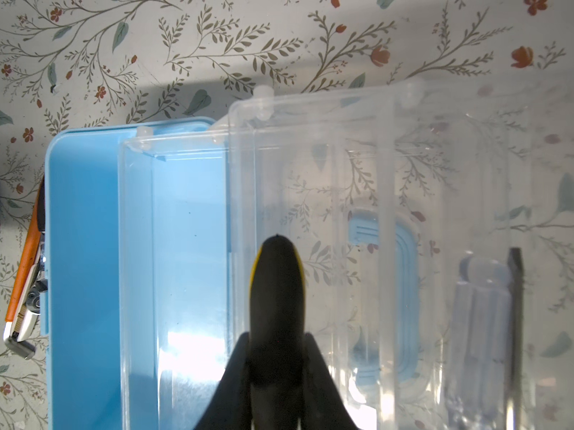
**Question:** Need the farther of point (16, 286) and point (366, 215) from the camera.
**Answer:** Point (16, 286)

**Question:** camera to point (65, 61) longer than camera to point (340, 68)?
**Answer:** Yes

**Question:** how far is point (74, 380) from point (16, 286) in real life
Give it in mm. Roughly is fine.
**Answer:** 156mm

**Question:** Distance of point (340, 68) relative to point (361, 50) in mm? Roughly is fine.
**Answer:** 22mm

